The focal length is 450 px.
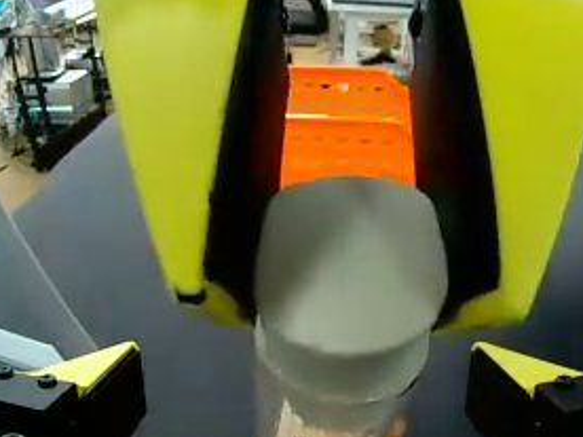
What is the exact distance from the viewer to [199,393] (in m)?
0.270

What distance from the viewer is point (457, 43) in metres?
0.066

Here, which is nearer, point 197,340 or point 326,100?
point 197,340

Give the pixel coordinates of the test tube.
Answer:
[334,378]

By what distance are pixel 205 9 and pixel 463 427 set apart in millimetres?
269

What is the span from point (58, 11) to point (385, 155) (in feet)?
5.758

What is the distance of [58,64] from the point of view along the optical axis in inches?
96.06

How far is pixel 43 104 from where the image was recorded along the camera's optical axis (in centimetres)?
184.9

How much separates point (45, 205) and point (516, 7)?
48.3 centimetres

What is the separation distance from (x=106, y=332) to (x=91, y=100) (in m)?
2.463

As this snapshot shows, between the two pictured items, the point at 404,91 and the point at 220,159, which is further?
the point at 404,91

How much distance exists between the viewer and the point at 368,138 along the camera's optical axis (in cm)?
39.8

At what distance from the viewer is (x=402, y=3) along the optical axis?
60.59 inches

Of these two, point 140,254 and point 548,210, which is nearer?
point 548,210

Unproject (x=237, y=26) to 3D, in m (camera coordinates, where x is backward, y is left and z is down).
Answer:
(-0.066, 0.009, -0.030)

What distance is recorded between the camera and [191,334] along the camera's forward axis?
0.309 meters

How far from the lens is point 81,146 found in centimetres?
54.4

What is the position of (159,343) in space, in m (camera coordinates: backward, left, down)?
(-0.301, 0.093, 0.089)
